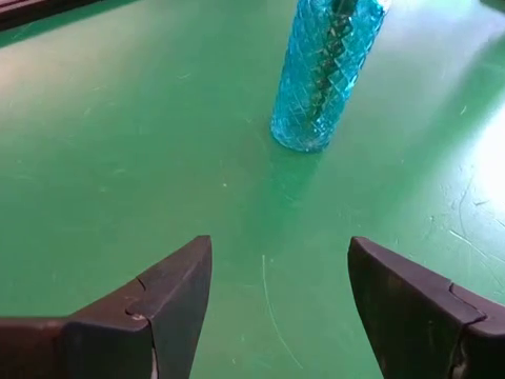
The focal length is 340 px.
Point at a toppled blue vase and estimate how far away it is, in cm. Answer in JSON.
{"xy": [337, 24], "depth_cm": 20.2}
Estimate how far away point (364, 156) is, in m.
0.291
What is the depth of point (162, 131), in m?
0.280
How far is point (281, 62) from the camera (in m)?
0.354
